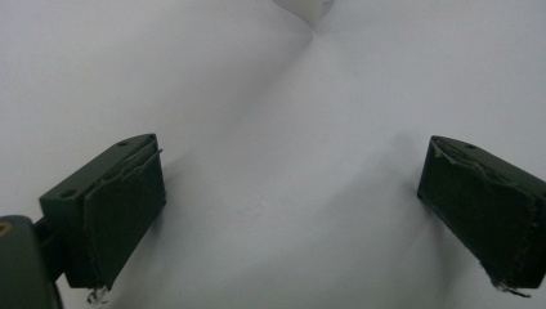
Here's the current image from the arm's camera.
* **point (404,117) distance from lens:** 11 cm
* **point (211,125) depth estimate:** 11 cm
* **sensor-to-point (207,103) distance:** 11 cm
